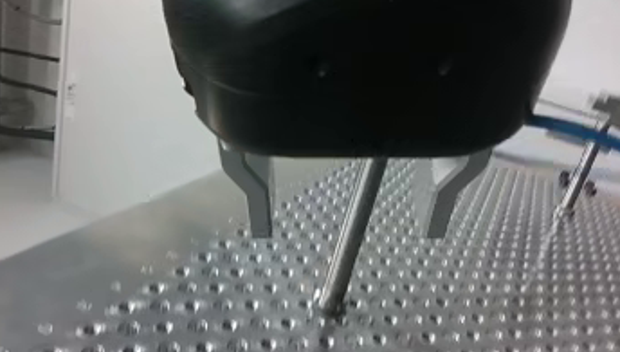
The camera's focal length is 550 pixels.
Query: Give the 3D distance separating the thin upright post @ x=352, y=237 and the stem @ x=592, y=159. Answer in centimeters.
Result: roughly 34.5 cm
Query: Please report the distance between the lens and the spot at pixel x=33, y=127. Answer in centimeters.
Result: It's roughly 187.9 cm from the lens.
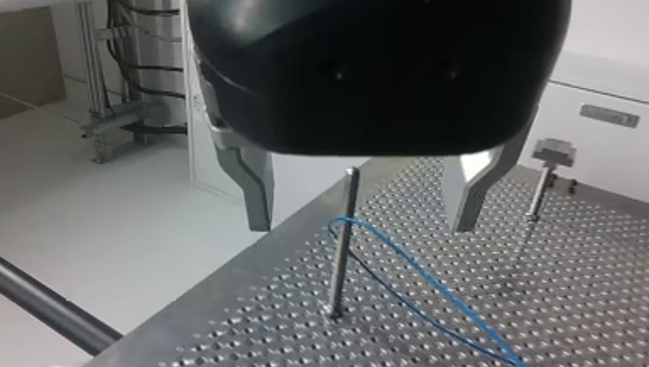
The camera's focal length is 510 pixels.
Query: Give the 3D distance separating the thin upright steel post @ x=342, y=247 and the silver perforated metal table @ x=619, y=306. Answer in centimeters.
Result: roughly 31.6 cm
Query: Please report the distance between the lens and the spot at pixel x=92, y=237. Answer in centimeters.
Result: It's roughly 165.5 cm from the lens.
